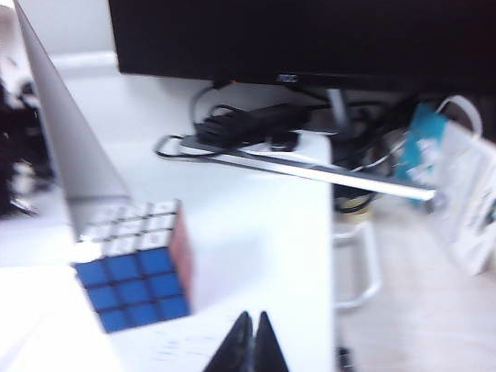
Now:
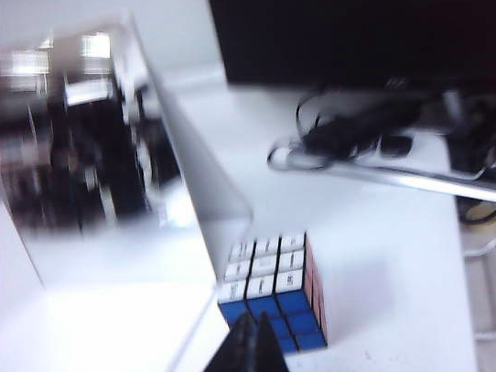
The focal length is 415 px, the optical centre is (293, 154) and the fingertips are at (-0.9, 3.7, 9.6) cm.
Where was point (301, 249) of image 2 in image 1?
[172, 213]
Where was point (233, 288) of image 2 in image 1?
[91, 248]
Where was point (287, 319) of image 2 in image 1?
[147, 281]
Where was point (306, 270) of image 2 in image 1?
[173, 232]
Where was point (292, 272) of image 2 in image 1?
[157, 232]
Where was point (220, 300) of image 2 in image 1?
[75, 262]
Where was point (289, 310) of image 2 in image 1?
[150, 270]
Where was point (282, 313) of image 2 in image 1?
[142, 274]
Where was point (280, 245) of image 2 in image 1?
[150, 210]
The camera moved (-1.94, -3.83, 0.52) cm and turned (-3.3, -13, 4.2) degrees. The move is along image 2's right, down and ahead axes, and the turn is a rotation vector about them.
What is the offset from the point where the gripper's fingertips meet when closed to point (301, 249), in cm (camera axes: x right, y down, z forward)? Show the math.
In image 1: (172, 213)
Lens distortion: small
Corrected for the turn = (172, 213) rotated by (3.3, 13, -4.2) degrees = (273, 192)
Shift in y = 192 - 249 = -57 px
Pixels from centre = 192 - 154 = 38 px
Depth = (focal length · move down - pixels from centre · move ahead) / shift = (415 · (-3.83) - 38 · 0.52) / (-57) = (-1589.45 - 19.76) / (-57) = -1609.21 / (-57) = 28.2 cm
Right of the camera = (x - centre x) · depth / focal length = (301 - 293) · 28.2 / 415 = 0.5 cm
Down from the camera = (y - centre y) · depth / focal length = (249 - 154) · 28.2 / 415 = 6.5 cm
From the fingertips = (right, down, depth) - fingertips = (0.5, 6.5, 28.2) - (-0.9, 3.7, 9.6) = (1.4, 2.8, 18.6) cm
Between the fingers? no
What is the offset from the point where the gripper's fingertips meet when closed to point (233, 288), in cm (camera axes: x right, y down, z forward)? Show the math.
In image 1: (91, 248)
Lens distortion: small
Corrected for the turn = (91, 248) rotated by (3.3, 13, -4.2) degrees = (205, 227)
Shift in y = 227 - 288 = -61 px
Pixels from centre = 227 - 154 = 73 px
Depth = (focal length · move down - pixels from centre · move ahead) / shift = (415 · (-3.83) - 73 · 0.52) / (-61) = (-1589.45 - 37.96) / (-61) = -1627.41 / (-61) = 26.7 cm
Right of the camera = (x - centre x) · depth / focal length = (233 - 293) · 26.7 / 415 = -3.9 cm
Down from the camera = (y - centre y) · depth / focal length = (288 - 154) · 26.7 / 415 = 8.6 cm
From the fingertips = (right, down, depth) - fingertips = (-3.9, 8.6, 26.7) - (-0.9, 3.7, 9.6) = (-3.0, 4.9, 17.1) cm
Between the fingers? no
